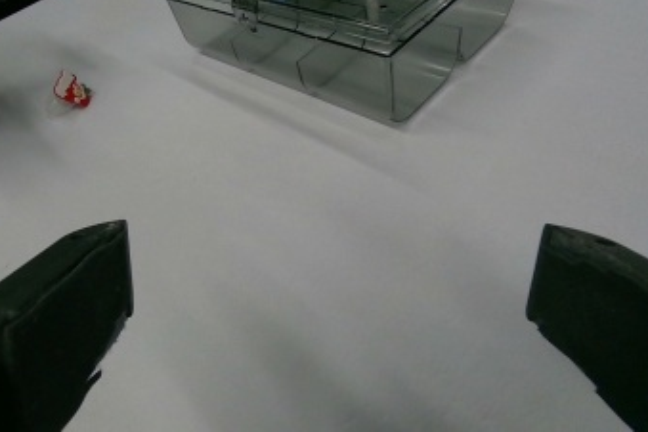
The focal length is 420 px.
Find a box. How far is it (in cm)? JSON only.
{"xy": [362, 37], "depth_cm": 18.3}
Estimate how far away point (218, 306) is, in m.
0.172
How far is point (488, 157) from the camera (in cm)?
18.6
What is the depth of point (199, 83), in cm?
28.7
